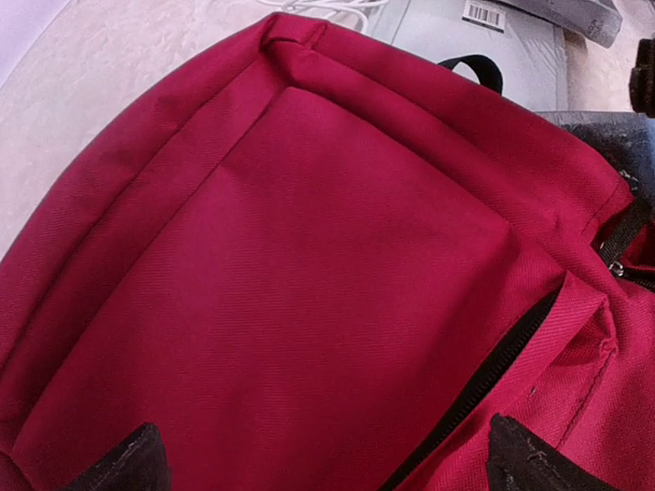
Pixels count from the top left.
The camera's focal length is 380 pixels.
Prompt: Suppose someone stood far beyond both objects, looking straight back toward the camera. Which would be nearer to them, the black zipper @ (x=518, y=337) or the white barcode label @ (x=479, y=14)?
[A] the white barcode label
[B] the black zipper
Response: [A]

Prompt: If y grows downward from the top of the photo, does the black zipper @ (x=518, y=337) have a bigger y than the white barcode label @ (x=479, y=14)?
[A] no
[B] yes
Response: [B]

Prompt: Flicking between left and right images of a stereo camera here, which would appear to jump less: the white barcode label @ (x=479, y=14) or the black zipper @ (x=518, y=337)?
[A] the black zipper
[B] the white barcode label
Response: [B]

